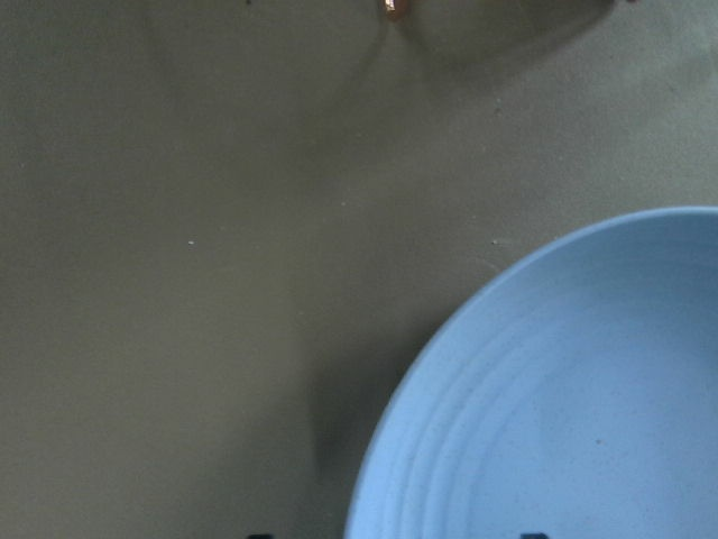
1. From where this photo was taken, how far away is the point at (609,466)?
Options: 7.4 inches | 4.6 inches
7.4 inches
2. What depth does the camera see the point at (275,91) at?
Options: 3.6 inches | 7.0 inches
7.0 inches
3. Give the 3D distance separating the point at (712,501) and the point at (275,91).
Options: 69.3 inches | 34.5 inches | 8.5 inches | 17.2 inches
8.5 inches
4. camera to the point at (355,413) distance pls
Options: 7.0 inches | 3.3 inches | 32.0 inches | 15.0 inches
7.0 inches
